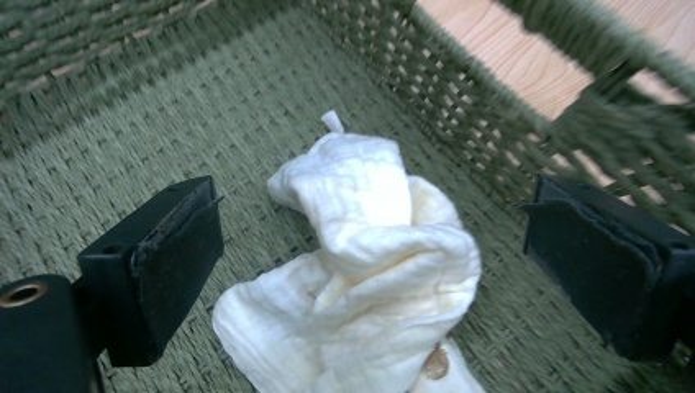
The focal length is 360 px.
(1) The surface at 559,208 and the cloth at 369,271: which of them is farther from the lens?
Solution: The cloth at 369,271.
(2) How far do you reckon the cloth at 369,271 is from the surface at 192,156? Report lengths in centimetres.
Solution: 13.7 centimetres.
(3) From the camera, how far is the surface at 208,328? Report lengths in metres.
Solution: 0.179 metres.
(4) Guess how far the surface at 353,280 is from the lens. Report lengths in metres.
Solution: 0.148 metres.
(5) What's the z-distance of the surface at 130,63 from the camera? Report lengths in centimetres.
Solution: 24.3 centimetres.
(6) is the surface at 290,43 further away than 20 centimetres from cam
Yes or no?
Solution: Yes.
